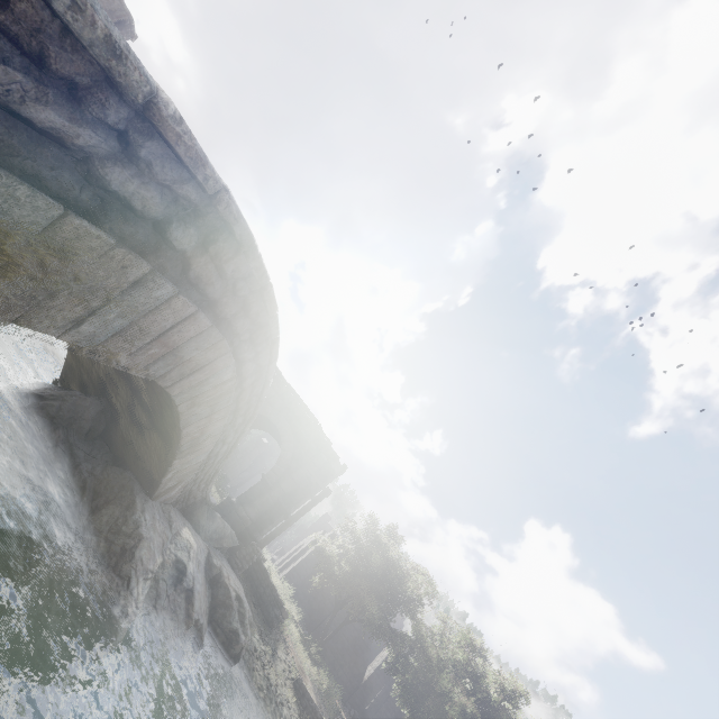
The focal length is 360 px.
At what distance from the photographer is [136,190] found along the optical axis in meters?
2.28

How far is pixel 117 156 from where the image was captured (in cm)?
206

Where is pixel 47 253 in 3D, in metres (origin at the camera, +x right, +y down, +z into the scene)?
(-1.89, -0.64, 2.18)

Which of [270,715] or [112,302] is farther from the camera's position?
[270,715]

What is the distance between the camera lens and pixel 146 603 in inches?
279

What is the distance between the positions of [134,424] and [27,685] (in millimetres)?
3936

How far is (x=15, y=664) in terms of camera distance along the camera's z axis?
5250 millimetres

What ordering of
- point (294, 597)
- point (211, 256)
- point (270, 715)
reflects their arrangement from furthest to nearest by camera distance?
point (294, 597)
point (270, 715)
point (211, 256)

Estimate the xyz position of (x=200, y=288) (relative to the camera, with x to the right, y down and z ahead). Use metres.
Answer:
(-1.50, -0.67, 3.39)

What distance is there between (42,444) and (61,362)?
196 inches

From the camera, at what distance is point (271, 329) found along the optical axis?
496cm

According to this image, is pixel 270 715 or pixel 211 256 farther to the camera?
pixel 270 715

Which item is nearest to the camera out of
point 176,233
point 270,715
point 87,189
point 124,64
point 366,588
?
point 124,64

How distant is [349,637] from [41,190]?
36.1 meters

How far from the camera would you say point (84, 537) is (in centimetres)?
637

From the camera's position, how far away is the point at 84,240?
7.47ft

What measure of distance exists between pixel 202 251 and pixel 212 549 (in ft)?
36.3

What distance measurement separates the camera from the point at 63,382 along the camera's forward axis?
346 inches

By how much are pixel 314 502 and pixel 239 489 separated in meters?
54.5

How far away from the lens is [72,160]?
193 centimetres

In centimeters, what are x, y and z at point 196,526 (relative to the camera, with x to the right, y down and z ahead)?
(-490, 500, 1077)

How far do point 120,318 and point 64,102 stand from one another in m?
1.66

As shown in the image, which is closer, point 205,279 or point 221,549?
point 205,279
